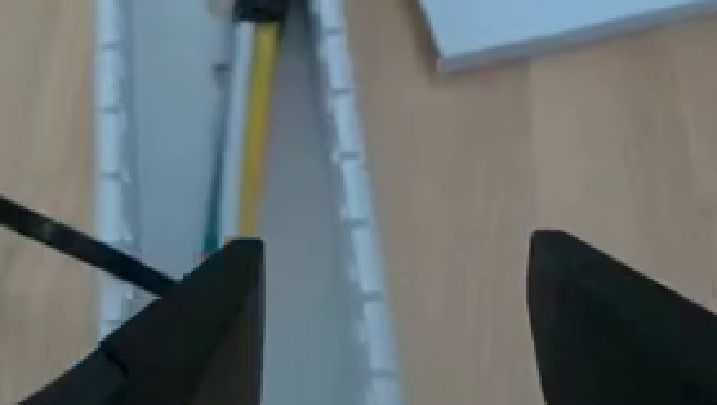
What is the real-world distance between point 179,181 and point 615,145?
0.374ft

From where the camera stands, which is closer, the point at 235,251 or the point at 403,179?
the point at 235,251

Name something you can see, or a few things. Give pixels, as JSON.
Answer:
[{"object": "long white slotted plastic channel", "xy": [321, 217]}]

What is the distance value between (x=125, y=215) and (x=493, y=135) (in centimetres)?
10.2

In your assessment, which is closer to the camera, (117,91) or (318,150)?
(117,91)

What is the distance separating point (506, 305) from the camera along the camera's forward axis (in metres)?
0.205

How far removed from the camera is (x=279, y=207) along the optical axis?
0.205 m

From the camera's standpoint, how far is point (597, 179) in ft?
0.720

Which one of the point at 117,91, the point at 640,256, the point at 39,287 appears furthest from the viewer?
the point at 640,256

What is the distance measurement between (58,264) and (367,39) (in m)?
0.099

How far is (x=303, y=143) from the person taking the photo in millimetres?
211

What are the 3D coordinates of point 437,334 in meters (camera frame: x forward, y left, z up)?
(0.200, -0.018, -0.030)

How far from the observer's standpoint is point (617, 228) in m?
0.216

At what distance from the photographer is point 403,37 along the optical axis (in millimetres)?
228

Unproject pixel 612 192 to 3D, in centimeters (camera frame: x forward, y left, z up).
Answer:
(21.9, -6.5, 0.3)

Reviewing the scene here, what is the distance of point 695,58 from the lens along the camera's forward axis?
237mm

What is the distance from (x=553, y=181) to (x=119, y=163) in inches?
4.42

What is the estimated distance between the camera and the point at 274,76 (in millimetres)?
217
